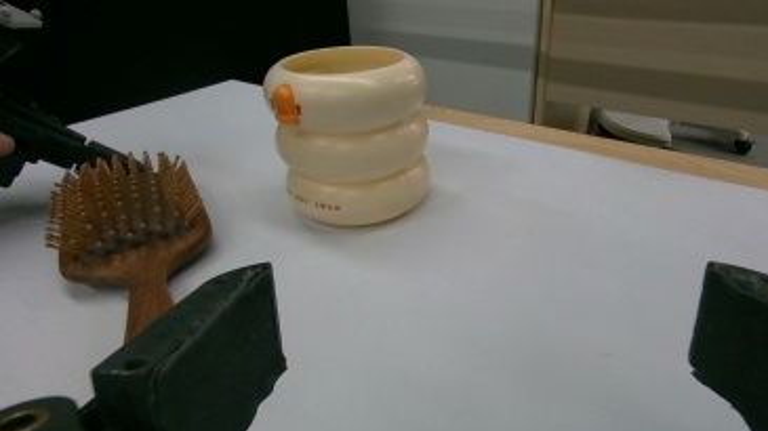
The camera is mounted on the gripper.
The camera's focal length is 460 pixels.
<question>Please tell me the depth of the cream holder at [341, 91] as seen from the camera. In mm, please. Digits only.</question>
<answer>258</answer>
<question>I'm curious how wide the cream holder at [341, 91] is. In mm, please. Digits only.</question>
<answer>96</answer>
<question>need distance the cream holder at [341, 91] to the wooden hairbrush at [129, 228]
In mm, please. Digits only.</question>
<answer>151</answer>
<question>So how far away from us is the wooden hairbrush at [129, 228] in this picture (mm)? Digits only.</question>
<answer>270</answer>
